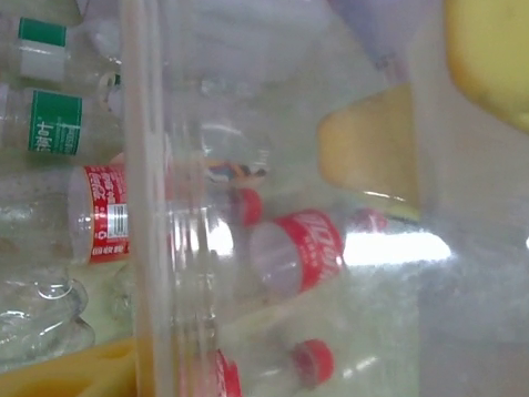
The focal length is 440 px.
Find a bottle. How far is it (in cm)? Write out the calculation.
Position in the image: (36, 120)
Opposite edges: (43, 152), (52, 92)
Size in the image = sqrt((52 - 43)**2 + (152 - 92)**2) = 61 px
True size ~ 3.9 cm
Distance from the camera = focal length * true size / size in the image = 440 * 3.9 / 61 = 28.1 cm
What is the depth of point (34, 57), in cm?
29.8
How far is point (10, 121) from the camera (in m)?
0.262
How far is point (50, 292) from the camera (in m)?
0.267
